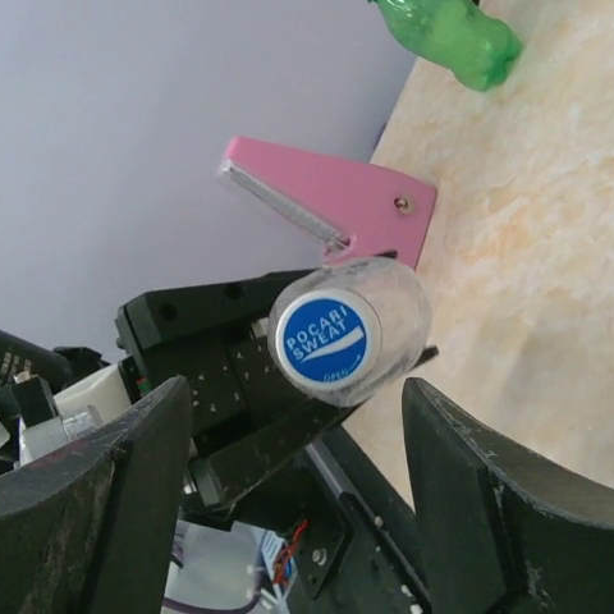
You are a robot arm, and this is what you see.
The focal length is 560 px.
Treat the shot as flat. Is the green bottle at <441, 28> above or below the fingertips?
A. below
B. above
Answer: B.
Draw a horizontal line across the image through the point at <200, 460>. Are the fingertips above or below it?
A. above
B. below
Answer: A.
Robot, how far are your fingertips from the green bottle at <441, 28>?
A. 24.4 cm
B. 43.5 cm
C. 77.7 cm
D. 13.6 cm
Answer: B.
